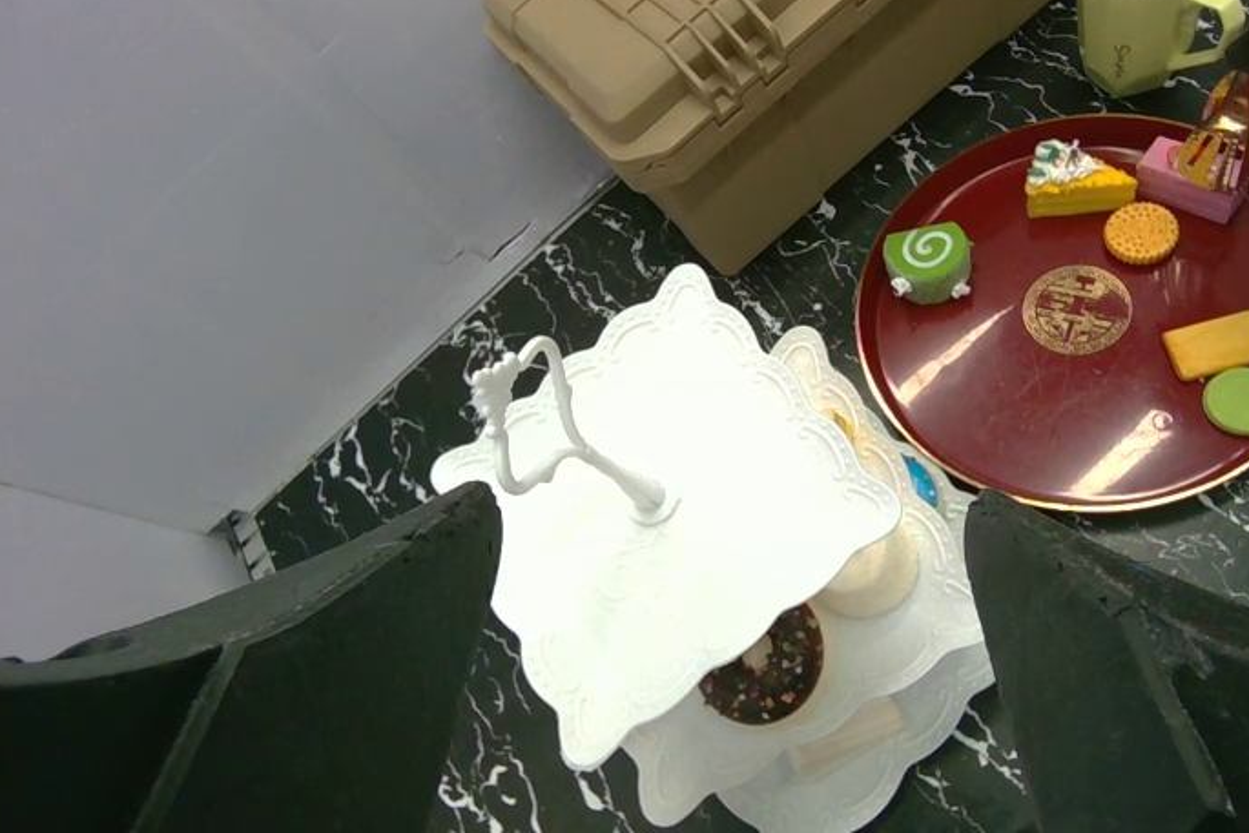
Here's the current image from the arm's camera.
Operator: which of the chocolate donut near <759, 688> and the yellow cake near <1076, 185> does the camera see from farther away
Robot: yellow cake
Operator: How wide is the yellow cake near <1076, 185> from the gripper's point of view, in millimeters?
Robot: 41
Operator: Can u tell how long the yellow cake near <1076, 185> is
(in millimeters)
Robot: 71
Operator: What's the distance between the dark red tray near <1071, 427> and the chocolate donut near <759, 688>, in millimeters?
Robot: 282
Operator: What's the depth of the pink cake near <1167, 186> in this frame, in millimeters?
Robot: 538
